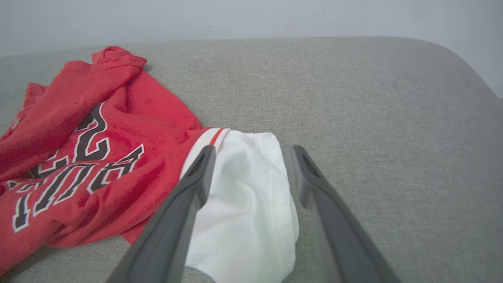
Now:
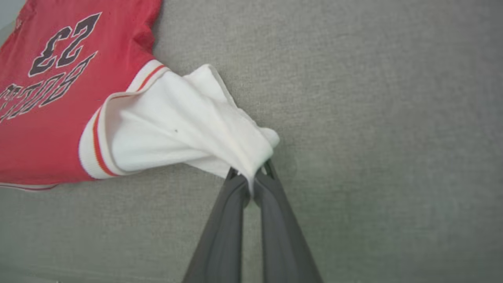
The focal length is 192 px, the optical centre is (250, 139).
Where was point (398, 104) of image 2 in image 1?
out of view
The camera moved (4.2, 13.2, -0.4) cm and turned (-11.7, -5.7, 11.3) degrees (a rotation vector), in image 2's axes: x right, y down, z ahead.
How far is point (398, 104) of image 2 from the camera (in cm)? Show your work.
Same point in image 1: out of view, so can't triangulate
Estimated depth ≈ 12.0 cm
